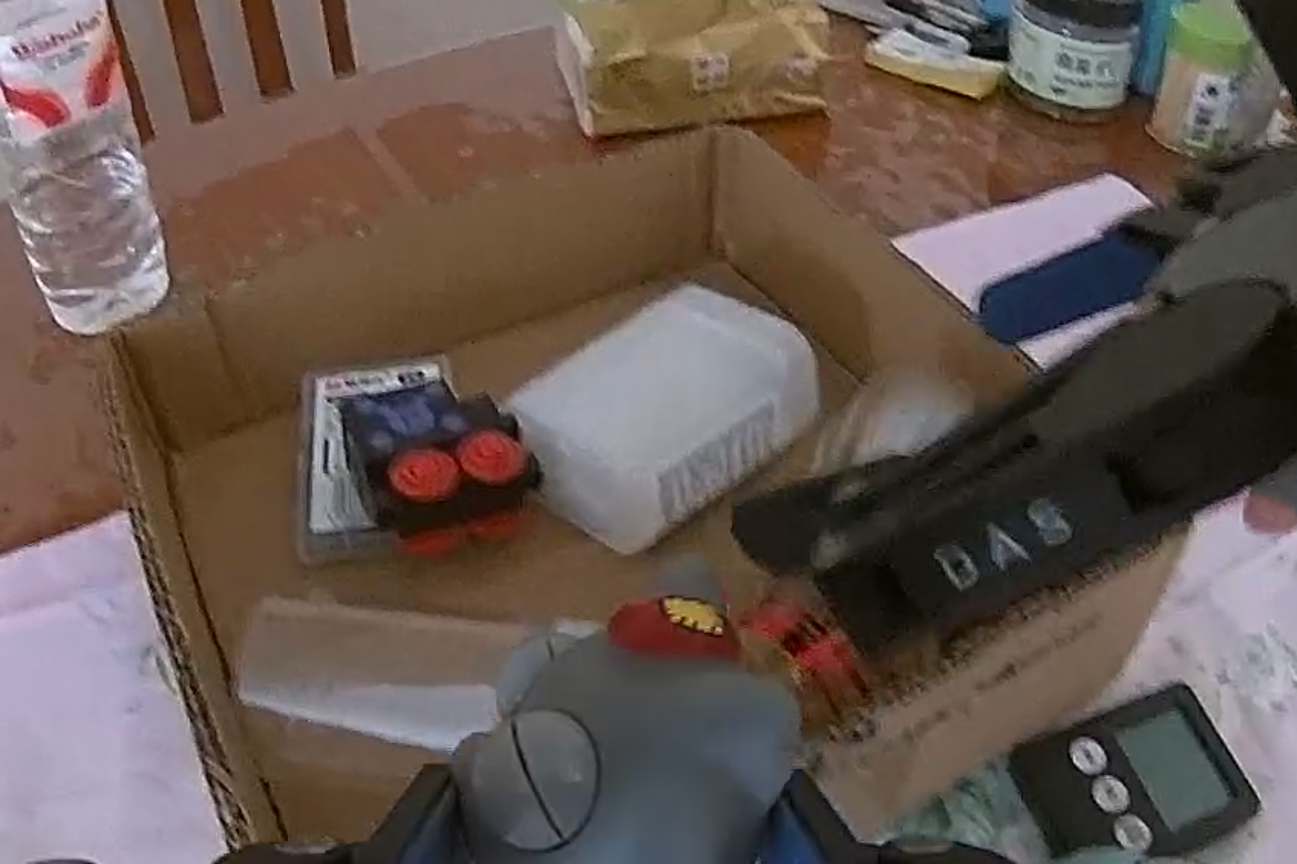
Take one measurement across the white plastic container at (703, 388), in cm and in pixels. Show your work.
Physical size ≈ 9.5 cm
Opposite edges: (542, 495), (791, 325)
Size in pixels = √((791 − 542)² + (495 − 325)²) = 301 px
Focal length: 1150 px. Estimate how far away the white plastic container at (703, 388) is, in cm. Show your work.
Depth = focal length × physical size ÷ size in pixels = 1150 × 9.5 ÷ 301 = 36.3 cm
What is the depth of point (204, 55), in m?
1.098
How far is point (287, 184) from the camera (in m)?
0.549
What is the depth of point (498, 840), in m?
0.129
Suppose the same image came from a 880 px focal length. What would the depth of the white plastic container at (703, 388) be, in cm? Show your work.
Depth = focal length × physical size ÷ size in pixels = 880 × 9.5 ÷ 301 = 27.8 cm
